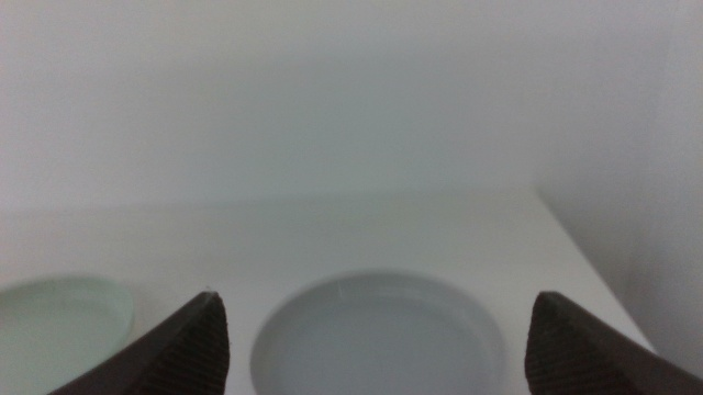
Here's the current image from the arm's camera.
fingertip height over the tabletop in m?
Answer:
0.20 metres
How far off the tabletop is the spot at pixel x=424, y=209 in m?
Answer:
0.00 metres
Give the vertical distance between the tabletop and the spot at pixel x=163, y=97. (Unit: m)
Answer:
0.14 metres
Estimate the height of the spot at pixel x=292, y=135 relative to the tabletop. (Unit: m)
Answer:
0.09 metres
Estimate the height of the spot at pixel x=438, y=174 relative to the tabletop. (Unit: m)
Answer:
0.03 metres
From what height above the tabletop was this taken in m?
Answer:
0.27 metres
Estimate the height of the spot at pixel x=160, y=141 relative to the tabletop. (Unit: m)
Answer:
0.09 metres
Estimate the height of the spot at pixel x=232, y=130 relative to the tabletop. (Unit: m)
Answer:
0.10 metres
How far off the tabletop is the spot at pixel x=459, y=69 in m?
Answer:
0.16 metres
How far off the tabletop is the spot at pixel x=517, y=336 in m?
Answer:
0.00 metres
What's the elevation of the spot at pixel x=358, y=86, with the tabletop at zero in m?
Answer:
0.15 metres
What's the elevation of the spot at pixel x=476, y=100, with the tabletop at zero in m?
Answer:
0.12 metres
